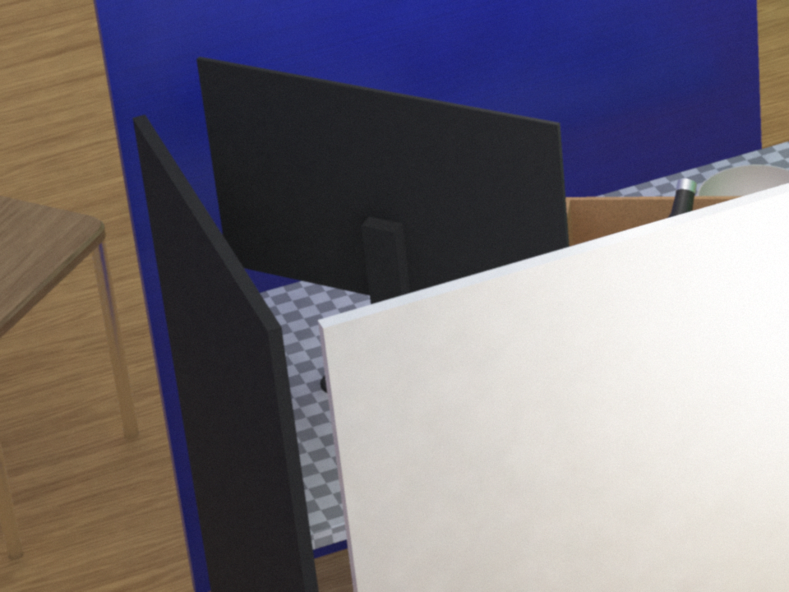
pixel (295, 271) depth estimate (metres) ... 4.6
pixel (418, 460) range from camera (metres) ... 3.9
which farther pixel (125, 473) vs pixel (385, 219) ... pixel (125, 473)
